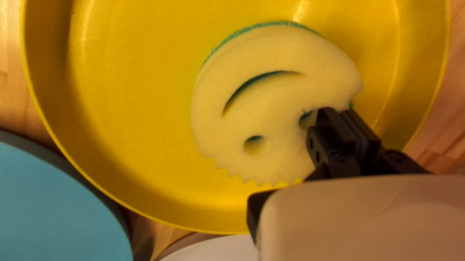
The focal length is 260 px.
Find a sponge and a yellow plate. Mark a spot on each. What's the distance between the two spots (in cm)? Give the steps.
Sponge: pixel (276, 73), depth ≈ 14.4 cm
Yellow plate: pixel (117, 52), depth ≈ 16.3 cm
Gap across the image ≈ 9.9 cm
Depth gap = 16.3 - 14.4 = 1.9 cm
Straight-line distance = sqrt(gap across the image^2 + depth gap^2) = sqrt(9.9^2 + 1.9^2) = 10.1 cm
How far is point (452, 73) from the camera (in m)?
0.188
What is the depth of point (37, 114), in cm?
18.3
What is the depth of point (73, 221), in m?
0.231
